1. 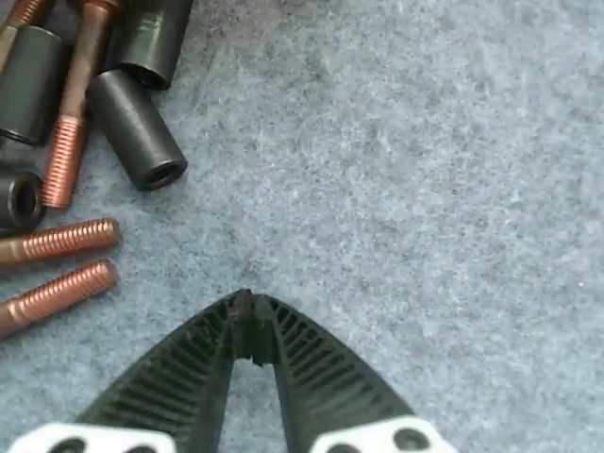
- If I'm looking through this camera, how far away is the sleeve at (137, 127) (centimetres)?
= 13.3
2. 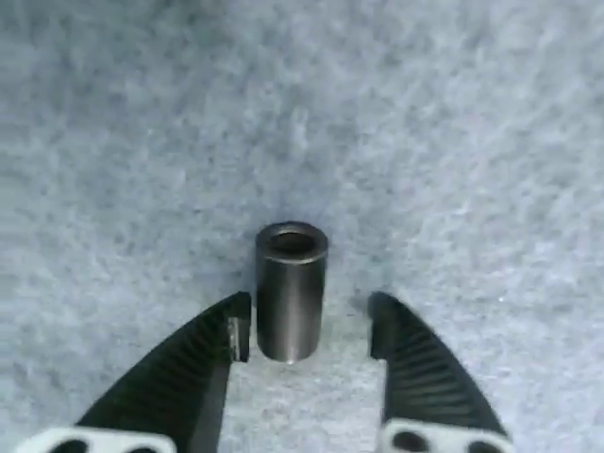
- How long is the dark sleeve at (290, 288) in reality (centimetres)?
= 3.9
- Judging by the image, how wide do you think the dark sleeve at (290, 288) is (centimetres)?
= 1.7
